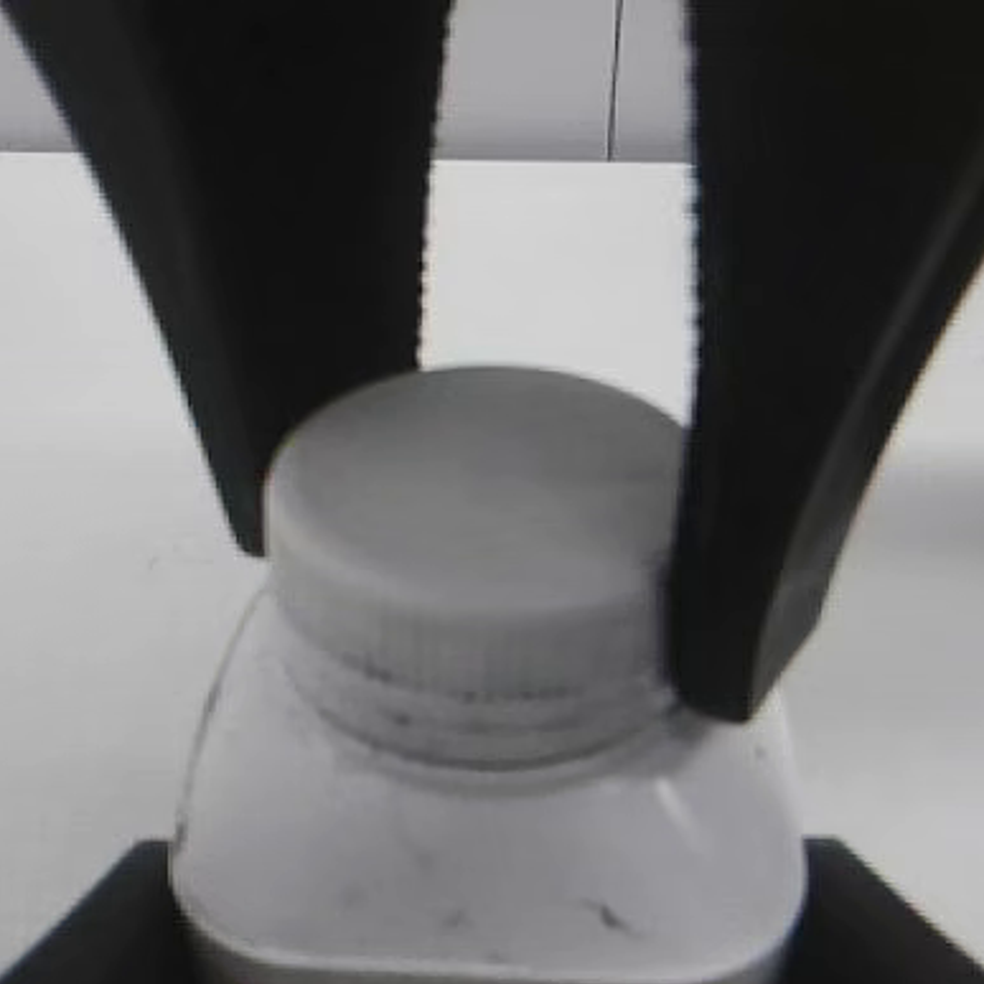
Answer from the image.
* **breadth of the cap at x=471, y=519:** 29 millimetres
